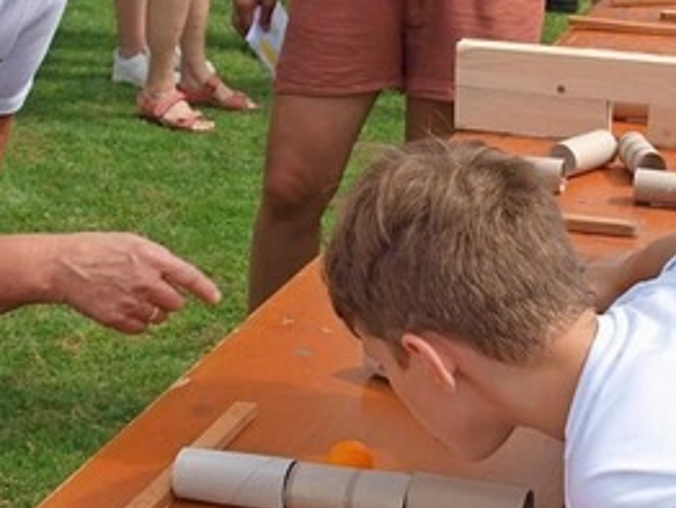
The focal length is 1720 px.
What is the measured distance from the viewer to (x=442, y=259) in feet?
6.49

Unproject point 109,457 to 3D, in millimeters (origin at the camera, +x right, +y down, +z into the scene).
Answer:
(-294, 263, 2279)

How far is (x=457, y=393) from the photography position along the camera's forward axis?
203 centimetres

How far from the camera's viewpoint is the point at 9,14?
9.01 ft

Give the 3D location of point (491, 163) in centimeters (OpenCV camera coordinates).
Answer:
(19, -11, 211)

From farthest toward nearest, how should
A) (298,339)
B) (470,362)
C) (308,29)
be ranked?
(308,29), (298,339), (470,362)

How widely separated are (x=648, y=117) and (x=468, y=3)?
20.7 inches

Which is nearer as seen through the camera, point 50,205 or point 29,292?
point 29,292

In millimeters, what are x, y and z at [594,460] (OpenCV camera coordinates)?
(271, 218, 1812)

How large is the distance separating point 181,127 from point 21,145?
2.03ft

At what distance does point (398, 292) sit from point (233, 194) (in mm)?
4233

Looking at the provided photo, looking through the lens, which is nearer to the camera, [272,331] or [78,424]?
[272,331]

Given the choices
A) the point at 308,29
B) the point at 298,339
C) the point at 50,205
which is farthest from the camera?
the point at 50,205

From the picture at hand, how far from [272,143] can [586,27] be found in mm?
920

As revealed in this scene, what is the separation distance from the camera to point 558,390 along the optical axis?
77.7 inches

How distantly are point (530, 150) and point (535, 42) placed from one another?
1.21ft

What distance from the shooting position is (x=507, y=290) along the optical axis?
1.96 metres

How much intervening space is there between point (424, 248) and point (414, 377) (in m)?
0.16

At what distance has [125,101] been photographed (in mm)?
7317

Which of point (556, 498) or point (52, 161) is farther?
point (52, 161)

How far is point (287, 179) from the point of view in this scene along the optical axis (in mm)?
3893

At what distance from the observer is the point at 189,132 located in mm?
6860

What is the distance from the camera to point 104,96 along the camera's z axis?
24.2 ft
